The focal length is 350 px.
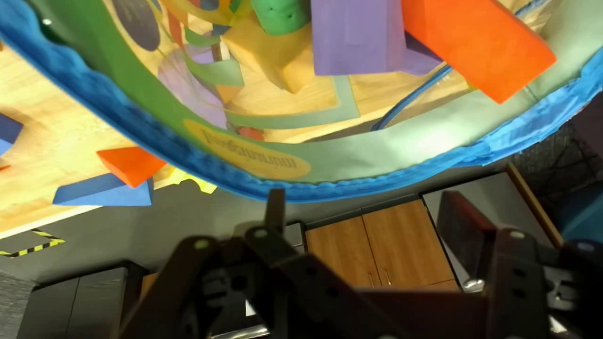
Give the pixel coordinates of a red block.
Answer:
(477, 44)

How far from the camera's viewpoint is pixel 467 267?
13.9 cm

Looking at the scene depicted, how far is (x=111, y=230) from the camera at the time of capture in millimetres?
2559

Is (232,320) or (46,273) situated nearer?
(232,320)

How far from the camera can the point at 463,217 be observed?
5.65 inches

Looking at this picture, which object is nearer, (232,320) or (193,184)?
(193,184)

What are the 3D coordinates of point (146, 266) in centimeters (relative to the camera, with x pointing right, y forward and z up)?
(-138.5, 308.5, -86.5)

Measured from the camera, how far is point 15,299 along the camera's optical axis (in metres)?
2.94

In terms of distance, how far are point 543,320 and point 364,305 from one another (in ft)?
0.12

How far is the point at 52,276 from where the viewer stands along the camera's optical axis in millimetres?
3006

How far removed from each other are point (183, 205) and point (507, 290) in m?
2.45

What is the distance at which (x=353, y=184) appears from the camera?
9.53 inches

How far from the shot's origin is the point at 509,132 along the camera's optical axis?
0.24 m

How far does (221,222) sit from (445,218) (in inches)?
101.37

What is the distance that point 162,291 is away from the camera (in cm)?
9.0

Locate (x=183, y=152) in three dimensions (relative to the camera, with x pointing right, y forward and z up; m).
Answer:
(-0.049, 0.144, 0.007)

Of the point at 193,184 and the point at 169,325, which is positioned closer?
the point at 169,325

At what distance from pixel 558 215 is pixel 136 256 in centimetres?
321.2

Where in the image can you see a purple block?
(360, 40)
